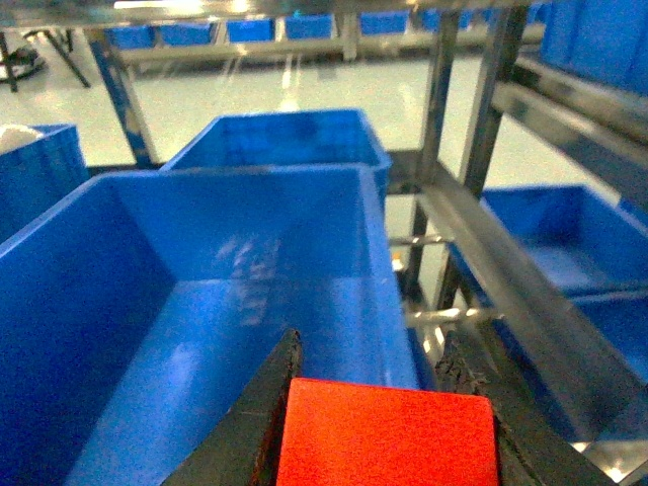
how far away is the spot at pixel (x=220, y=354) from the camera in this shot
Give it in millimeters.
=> 477 millimetres.
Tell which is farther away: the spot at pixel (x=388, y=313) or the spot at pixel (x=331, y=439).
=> The spot at pixel (x=388, y=313).
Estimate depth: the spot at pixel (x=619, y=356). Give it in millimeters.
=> 391 millimetres.
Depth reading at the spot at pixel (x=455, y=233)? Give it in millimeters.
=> 758 millimetres.
